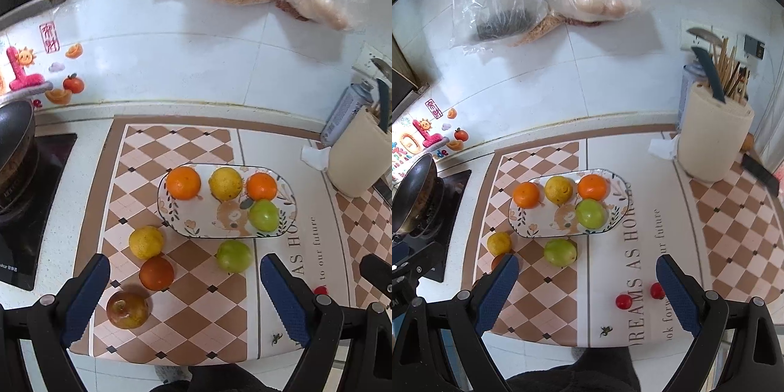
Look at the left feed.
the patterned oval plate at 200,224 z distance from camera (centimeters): 39.4
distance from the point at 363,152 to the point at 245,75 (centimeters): 33.6
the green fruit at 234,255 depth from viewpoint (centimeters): 32.7
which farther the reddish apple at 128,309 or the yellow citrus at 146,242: yellow citrus
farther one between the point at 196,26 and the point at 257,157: point at 257,157
